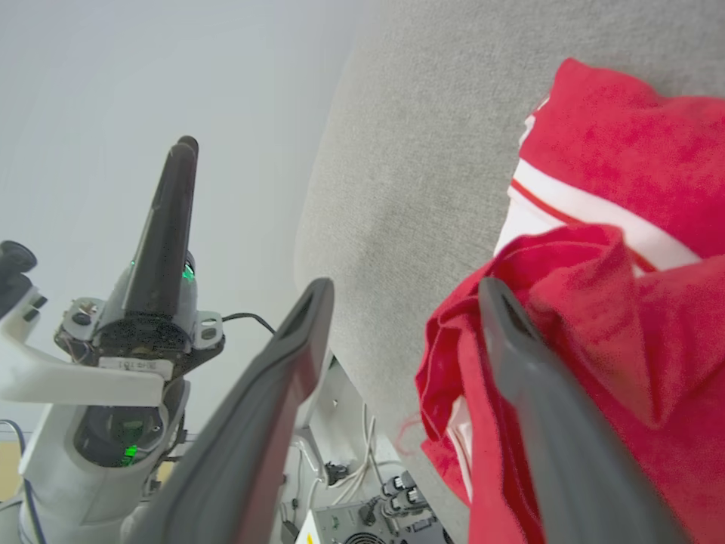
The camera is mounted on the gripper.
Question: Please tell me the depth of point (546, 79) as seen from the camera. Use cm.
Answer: 17.0 centimeters.

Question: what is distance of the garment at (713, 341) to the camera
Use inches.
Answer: 3.4 inches.

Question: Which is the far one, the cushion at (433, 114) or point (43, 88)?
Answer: Point (43, 88).

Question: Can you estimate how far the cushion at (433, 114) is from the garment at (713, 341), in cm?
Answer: 21.8 centimeters.

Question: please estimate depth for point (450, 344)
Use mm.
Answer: 132 millimeters.

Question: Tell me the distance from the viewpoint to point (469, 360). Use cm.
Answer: 11.7 centimeters.

